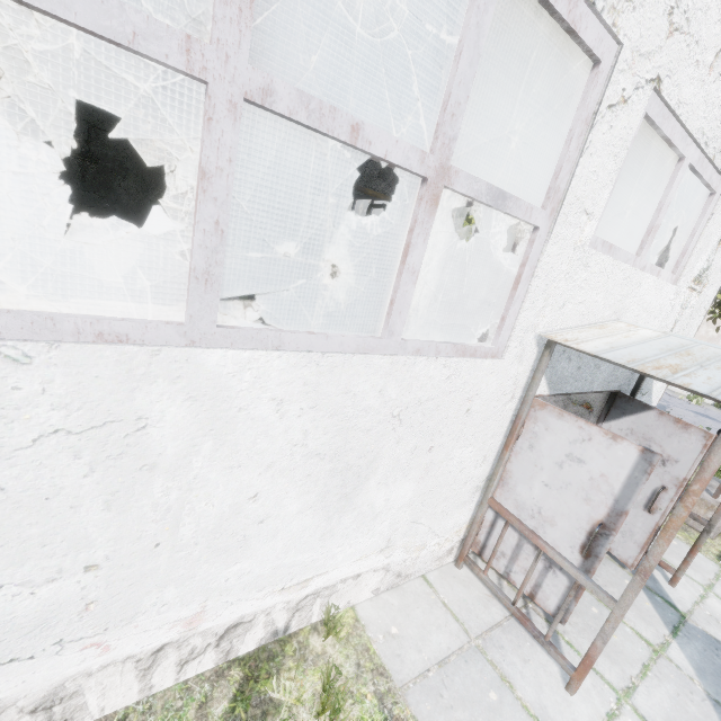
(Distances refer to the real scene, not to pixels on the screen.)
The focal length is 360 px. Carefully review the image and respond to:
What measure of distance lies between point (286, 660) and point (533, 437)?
320 centimetres

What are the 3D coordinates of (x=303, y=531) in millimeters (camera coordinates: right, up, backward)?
(-446, -1338, -2826)

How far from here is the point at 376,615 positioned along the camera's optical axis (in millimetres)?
3604

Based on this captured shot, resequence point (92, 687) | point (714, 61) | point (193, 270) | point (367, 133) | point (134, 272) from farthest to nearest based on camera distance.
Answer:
point (134, 272) → point (714, 61) → point (92, 687) → point (367, 133) → point (193, 270)

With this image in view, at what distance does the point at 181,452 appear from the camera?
203 cm

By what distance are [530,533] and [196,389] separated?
352 centimetres

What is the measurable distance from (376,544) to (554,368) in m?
2.66

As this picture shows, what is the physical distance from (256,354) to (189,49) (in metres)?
1.35

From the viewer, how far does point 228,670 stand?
2877mm

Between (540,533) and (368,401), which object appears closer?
(368,401)

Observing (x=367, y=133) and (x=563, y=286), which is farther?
(x=563, y=286)

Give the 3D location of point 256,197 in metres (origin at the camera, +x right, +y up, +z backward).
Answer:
(-5.35, 8.36, -18.52)

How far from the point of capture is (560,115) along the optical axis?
310 inches

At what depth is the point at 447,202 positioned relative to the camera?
10.6 metres

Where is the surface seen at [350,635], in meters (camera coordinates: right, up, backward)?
(-0.09, -2.57, -3.36)

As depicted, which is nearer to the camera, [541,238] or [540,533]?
[541,238]

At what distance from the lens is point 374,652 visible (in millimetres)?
3268

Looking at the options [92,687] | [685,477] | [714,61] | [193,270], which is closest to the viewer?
[193,270]

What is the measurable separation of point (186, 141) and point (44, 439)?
1879 cm

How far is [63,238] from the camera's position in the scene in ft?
46.0

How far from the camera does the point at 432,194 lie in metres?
2.30

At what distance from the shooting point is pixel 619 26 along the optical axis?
2.55m

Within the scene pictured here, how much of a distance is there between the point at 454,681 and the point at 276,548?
6.90ft
